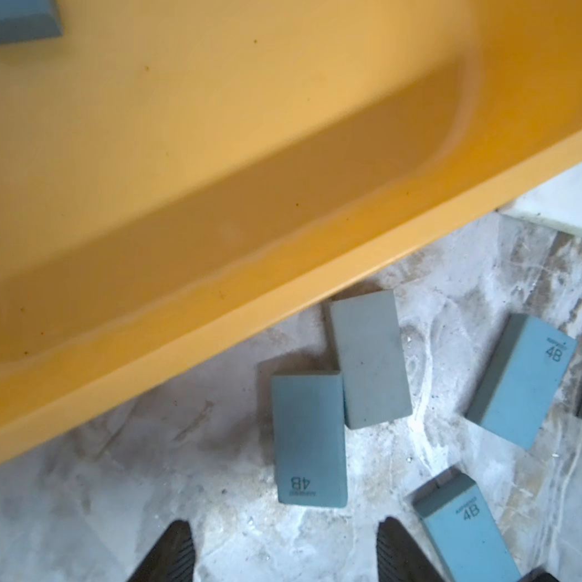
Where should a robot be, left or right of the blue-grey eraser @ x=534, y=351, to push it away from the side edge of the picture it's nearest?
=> right
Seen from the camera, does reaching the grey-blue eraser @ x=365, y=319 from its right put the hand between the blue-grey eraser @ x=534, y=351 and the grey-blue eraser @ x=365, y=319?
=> yes
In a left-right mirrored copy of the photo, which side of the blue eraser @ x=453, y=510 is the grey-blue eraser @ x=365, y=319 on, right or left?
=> right
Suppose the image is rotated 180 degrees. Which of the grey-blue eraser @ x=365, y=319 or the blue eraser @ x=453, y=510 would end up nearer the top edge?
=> the blue eraser
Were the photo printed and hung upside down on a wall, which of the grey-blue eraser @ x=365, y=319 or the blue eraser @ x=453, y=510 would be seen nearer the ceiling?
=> the blue eraser
